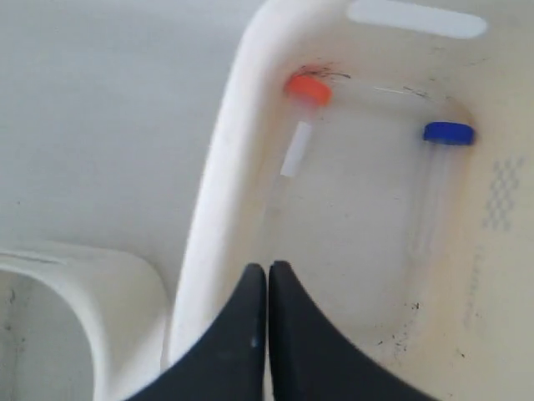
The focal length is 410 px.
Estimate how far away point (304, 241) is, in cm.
34.2
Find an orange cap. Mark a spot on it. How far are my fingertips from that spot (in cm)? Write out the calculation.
Where the fingertips would meet: at (263, 293), depth ~ 12.0 cm
Orange cap: at (308, 88), depth ~ 31.8 cm
Ahead = object depth - fingertip depth = 31.8 - 12.0 = 19.8 cm
Right of the fingertips ~ 3.3 cm
Down from the fingertips ~ -10.6 cm
Distance = sqrt(ahead**2 + right**2 + down**2) = sqrt(19.8**2 + 3.3**2 + (-10.6)**2) = 22.7 cm
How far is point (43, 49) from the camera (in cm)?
36.8
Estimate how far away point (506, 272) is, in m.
0.241
